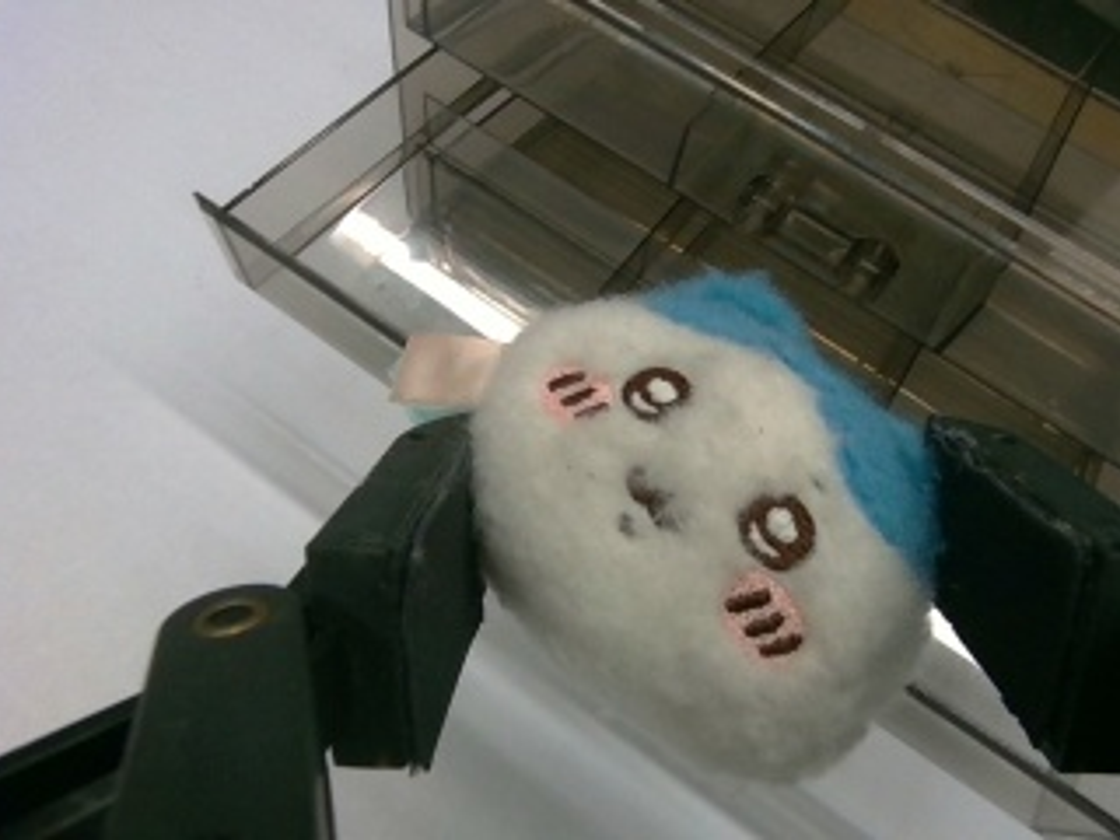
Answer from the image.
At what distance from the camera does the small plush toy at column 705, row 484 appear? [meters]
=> Maybe 0.070m.
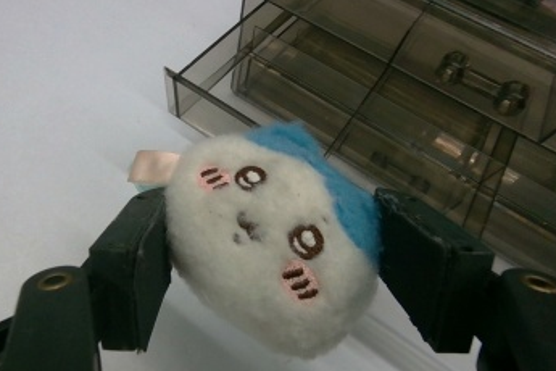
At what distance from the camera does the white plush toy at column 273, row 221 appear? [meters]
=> Maybe 0.069m.
